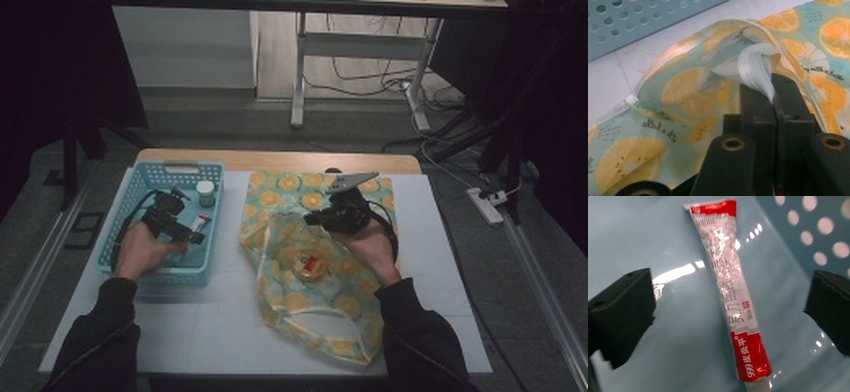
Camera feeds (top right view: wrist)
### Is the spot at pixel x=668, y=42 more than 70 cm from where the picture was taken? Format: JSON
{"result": false}

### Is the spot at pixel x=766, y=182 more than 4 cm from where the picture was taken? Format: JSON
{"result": true}

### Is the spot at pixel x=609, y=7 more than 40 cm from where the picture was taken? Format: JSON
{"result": false}

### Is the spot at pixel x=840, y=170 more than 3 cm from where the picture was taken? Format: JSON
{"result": true}

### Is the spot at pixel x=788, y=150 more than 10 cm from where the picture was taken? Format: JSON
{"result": false}

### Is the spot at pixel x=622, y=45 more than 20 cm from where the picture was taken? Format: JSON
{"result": true}

